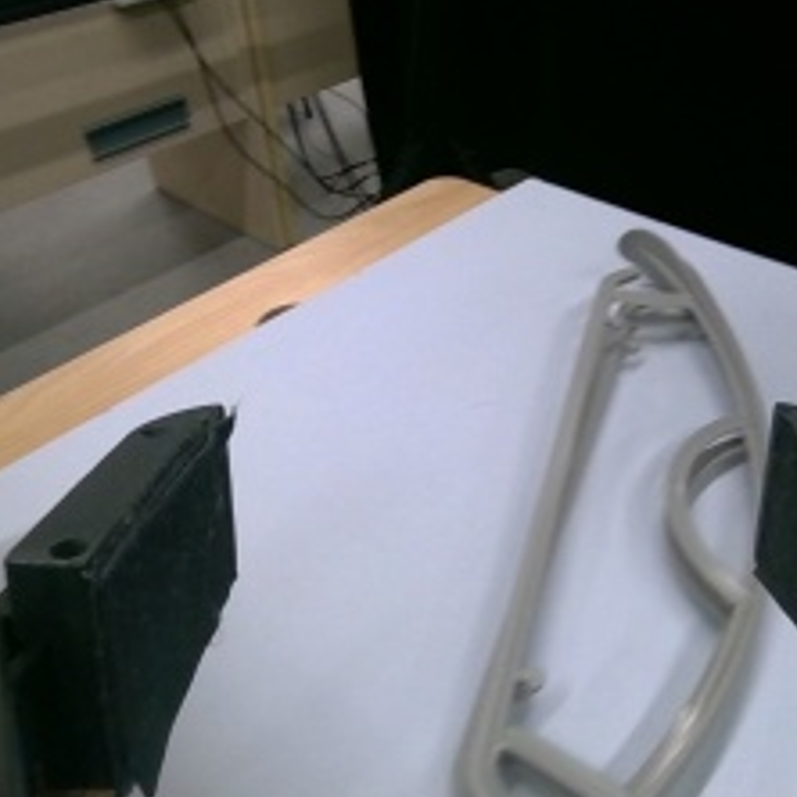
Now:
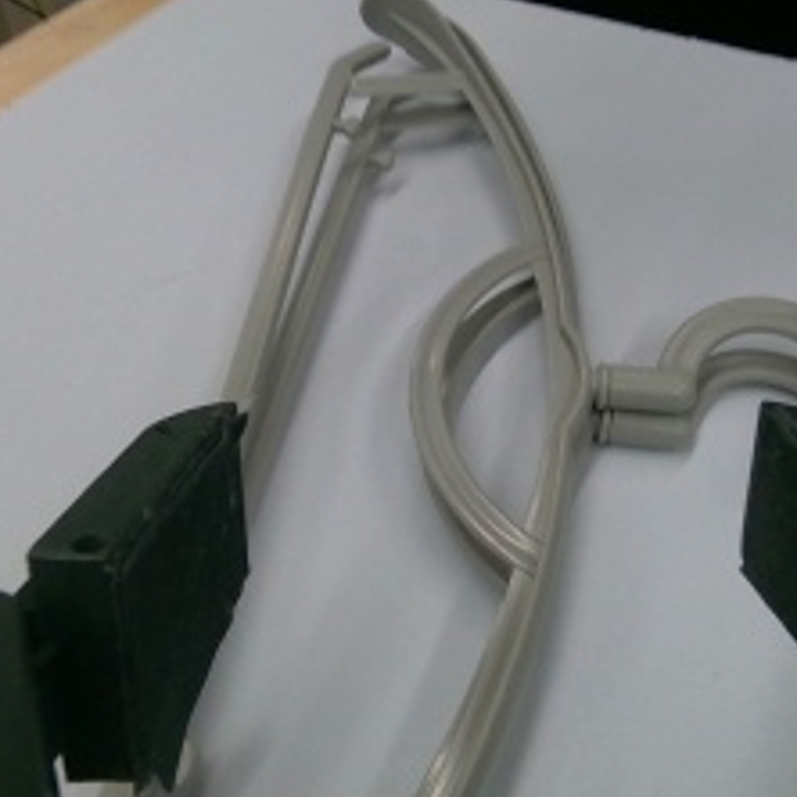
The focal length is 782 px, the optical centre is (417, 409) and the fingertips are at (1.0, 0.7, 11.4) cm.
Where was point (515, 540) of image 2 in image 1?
[733, 585]
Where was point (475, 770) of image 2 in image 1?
[708, 725]
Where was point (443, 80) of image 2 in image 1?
[675, 298]
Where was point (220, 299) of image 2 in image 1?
[519, 424]
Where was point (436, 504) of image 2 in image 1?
[674, 562]
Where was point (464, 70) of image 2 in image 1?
[692, 291]
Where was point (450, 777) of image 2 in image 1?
[692, 723]
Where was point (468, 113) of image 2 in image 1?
[691, 321]
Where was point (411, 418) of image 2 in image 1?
[664, 508]
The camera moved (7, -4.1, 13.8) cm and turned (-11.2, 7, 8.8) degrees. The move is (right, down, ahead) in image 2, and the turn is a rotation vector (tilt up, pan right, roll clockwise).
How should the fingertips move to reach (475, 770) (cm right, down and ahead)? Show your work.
Match in image 1: (708, 725)
Lens distortion: small
Without the rotation = (708, 725) rotated by (11.2, -7, -8.8) degrees = (621, 514)
Shift in y = 514 - 770 = -256 px
Pixels from centre = 514 - 409 = 105 px
Depth = (focal length * move down - pixels from centre * move ahead) / shift = (782 * (-4.1) - 105 * 13.8) / (-256) = (-3206.2 - 1449) / (-256) = -4655.2 / (-256) = 18.2 cm
Right of the camera = (x - centre x) * depth / focal length = (475 - 417) * 18.2 / 782 = 1.3 cm
Down from the camera = (y - centre y) * depth / focal length = (770 - 409) * 18.2 / 782 = 8.4 cm
From the fingertips = (right, down, depth) - fingertips = (1.3, 8.4, 18.2) - (1.0, 0.7, 11.4) = (0.3, 7.7, 6.8) cm
Would closing now pinch that exact spot? no
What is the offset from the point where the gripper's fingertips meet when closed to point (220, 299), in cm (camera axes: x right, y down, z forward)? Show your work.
Match in image 1: (519, 424)
Lens distortion: small
Without the rotation = (519, 424) rotated by (11.2, -7, -8.8) degrees = (413, 262)
Shift in x = 413 - 220 = 193 px
Pixels from centre = 413 - 417 = -4 px
Depth = (focal length * move right - pixels from centre * move ahead) / shift = (782 * 7 - (-4) * 13.8) / 193 = (5474 - (-55.2)) / 193 = 5529.2 / 193 = 28.6 cm
Right of the camera = (x - centre x) * depth / focal length = (220 - 417) * 28.6 / 782 = -7.2 cm
Down from the camera = (y - centre y) * depth / focal length = (299 - 409) * 28.6 / 782 = -4.0 cm
From the fingertips = (right, down, depth) - fingertips = (-7.2, -4.0, 28.6) - (1.0, 0.7, 11.4) = (-8.2, -4.7, 17.2) cm
Would closing now pinch that exact spot? no
